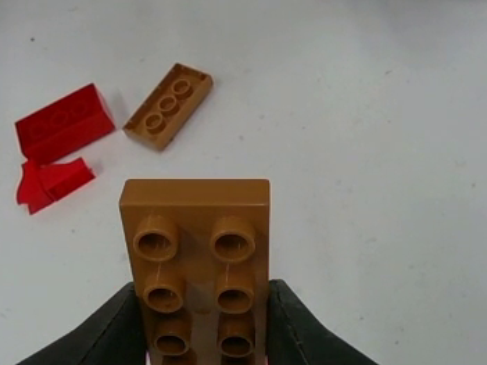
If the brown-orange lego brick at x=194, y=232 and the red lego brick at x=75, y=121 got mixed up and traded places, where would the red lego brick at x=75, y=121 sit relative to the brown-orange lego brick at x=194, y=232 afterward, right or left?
Right.

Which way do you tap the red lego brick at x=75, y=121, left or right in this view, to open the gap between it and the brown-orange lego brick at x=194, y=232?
Left.

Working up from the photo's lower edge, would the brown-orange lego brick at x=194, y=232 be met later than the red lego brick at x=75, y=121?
No.

